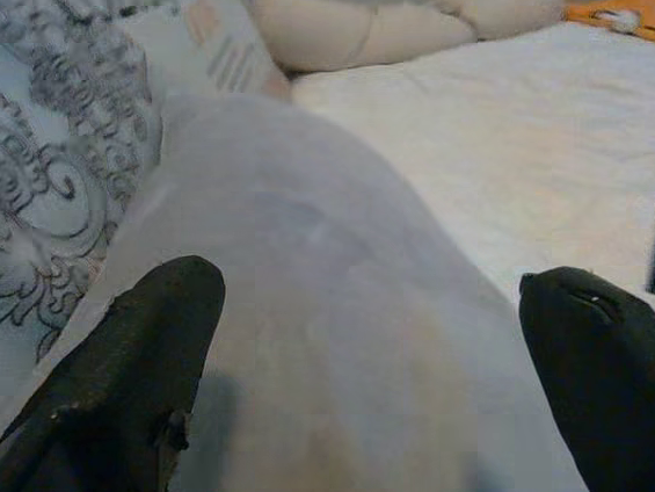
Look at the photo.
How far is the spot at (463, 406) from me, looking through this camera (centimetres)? 16.5 centimetres
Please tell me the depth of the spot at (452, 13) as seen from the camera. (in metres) 1.140 metres
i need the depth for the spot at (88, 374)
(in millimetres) 63 millimetres
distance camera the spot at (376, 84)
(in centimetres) 97.3 centimetres
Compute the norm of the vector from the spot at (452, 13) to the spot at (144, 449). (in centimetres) 126.6 centimetres
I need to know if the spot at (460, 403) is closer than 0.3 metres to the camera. yes
